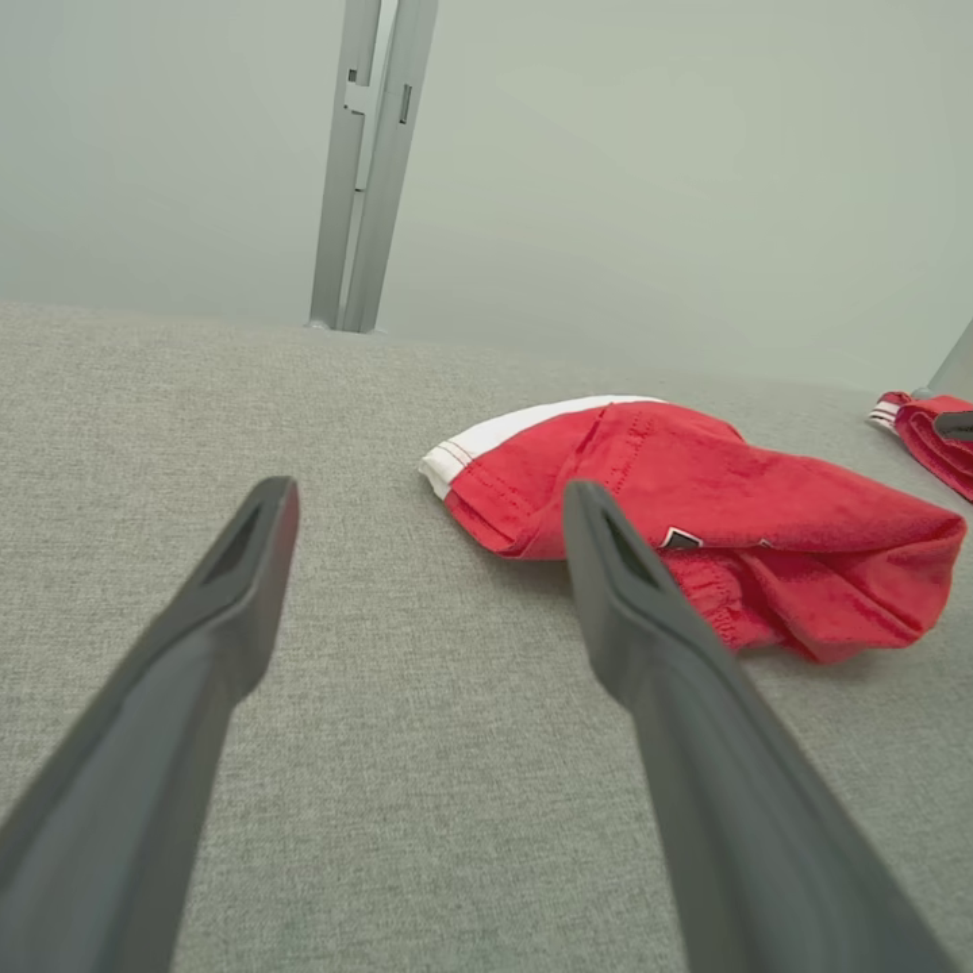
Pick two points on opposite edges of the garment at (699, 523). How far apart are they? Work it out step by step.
Physical span: about 20.0 cm
Endpoints: (465, 431), (936, 617)
Apparent span = sqrt((936 - 465)^2 + (617 - 431)^2) = 506 px
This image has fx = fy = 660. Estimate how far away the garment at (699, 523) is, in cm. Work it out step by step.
Distance from the camera = focal length * physical span / apparent span = 660 * 20.0 / 506 = 26.1 cm
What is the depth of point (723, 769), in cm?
6.2
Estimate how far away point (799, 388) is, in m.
0.552
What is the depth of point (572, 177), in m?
0.740
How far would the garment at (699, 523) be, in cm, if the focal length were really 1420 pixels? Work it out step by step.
Distance from the camera = focal length * physical span / apparent span = 1420 * 20.0 / 506 = 56.1 cm
